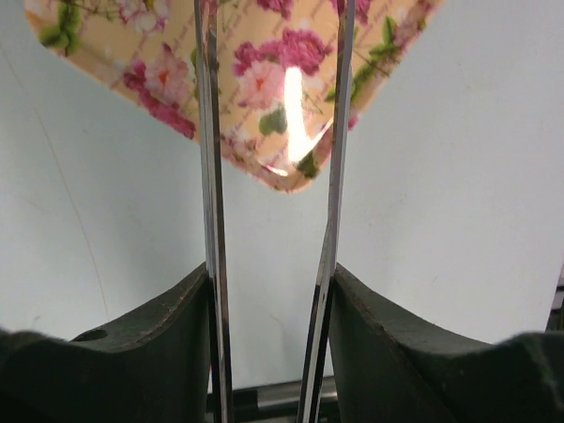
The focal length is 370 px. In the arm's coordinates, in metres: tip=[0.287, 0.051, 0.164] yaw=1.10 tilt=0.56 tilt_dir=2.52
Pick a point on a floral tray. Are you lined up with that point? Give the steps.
Floral tray: pixel (251, 56)
Spot straight below the gripper: (255, 186)
Offset right in the image ≈ -0.002 m
Offset up in the image ≈ 0.092 m
Image right, in the arm's axes = (cos(yaw), sin(yaw)) = (cos(1.10), sin(1.10)) = (0.454, 0.891)
Image up, in the arm's axes = (-sin(yaw), cos(yaw)) = (-0.891, 0.454)
Move = offset right × image right + offset up × image up = -0.002 × (0.454, 0.891) + 0.092 × (-0.891, 0.454) = (-0.083, 0.040) m
New position = tip + move = (0.287, 0.051) + (-0.083, 0.040) = (0.204, 0.091) m
Length of the move = √((-0.083)² + 0.040²) = 0.092 m
Lined up (within 0.02 m)? 0.092 ≥ 0.02, so no
